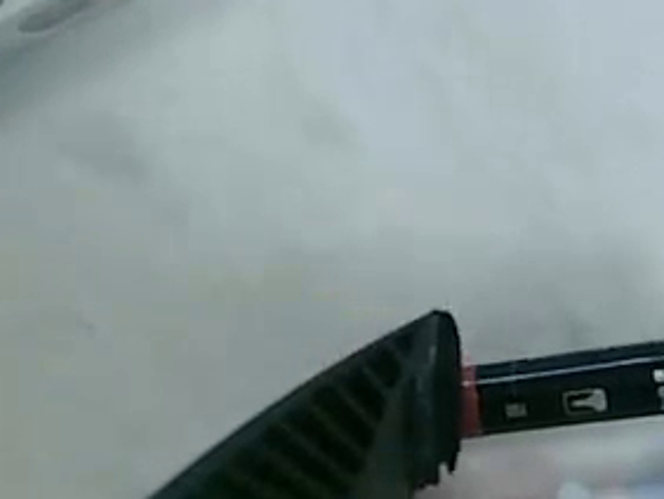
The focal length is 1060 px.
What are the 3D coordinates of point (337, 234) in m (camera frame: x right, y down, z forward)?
(0.001, -0.002, 0.158)

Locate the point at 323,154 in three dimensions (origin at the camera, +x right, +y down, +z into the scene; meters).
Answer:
(-0.001, -0.014, 0.156)

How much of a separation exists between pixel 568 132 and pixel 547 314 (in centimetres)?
2.6

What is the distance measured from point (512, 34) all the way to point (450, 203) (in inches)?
1.01

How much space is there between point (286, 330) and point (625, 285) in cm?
5.1

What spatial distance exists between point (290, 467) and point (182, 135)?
7.0 centimetres

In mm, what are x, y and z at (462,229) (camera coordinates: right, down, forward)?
(19, -3, 152)

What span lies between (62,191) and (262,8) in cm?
4.2

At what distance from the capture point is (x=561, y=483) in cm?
15.3

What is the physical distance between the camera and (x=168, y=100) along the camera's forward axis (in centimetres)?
16.1

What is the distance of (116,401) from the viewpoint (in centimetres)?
17.2

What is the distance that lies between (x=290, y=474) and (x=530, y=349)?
0.059m

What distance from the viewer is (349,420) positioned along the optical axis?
0.375ft

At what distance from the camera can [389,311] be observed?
158mm

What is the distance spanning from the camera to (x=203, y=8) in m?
0.157

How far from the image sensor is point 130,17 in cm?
16.0

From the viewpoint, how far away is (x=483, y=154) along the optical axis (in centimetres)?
14.9

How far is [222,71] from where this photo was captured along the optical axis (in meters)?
0.158
